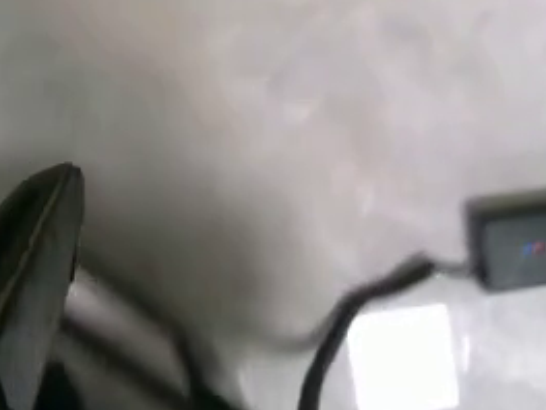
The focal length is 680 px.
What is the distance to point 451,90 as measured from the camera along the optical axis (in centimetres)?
79.2

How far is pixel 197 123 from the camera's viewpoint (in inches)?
31.62

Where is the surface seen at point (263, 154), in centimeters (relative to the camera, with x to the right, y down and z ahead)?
(-1.1, -6.0, 80.3)

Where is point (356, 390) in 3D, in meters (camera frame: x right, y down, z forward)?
(0.101, 0.223, 0.812)

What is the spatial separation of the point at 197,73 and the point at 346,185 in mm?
220

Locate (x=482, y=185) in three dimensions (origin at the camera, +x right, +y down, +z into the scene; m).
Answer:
(0.251, -0.023, 0.800)

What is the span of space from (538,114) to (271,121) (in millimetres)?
316

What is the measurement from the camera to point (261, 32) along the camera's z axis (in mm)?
795

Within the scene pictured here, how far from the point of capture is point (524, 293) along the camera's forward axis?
801mm

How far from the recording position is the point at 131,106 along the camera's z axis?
80.5cm

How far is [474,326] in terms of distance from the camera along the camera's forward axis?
805 mm

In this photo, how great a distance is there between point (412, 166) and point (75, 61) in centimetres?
41.8

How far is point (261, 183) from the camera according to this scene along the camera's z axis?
80.4 cm

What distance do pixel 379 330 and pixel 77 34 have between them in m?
0.50

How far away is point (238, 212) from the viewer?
2.646 ft

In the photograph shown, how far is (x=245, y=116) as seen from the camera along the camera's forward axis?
80.2 centimetres

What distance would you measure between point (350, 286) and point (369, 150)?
16.5 centimetres

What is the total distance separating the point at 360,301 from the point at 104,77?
405mm
